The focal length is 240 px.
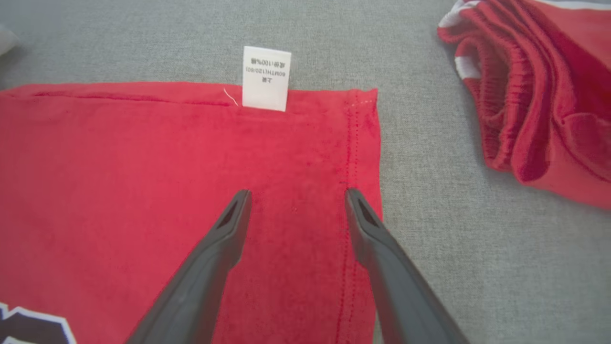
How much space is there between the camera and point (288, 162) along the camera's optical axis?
135 millimetres

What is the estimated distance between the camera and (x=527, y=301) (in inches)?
4.55

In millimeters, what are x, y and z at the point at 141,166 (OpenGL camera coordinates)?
(-96, 13, -135)

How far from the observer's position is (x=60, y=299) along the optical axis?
114 millimetres

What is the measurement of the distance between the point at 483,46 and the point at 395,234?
13.0cm

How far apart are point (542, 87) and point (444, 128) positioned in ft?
0.161

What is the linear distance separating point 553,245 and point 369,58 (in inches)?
6.33

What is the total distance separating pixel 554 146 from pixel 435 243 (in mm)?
70

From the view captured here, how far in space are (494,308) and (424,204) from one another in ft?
0.202

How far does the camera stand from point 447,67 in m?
0.165

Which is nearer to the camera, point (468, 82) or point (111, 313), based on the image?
point (111, 313)

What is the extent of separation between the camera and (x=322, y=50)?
0.169 metres

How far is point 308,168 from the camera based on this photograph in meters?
0.133

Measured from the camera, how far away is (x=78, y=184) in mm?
132

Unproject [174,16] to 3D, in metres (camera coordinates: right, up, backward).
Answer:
(-0.105, 0.139, -0.183)

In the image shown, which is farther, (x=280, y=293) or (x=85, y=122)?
(x=85, y=122)

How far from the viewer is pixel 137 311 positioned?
4.45 inches

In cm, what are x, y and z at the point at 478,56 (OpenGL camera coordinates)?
(11.4, 8.8, -15.1)

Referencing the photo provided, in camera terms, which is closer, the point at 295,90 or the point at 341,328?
the point at 341,328

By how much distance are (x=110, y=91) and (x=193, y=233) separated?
4.43 inches

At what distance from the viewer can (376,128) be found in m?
0.139
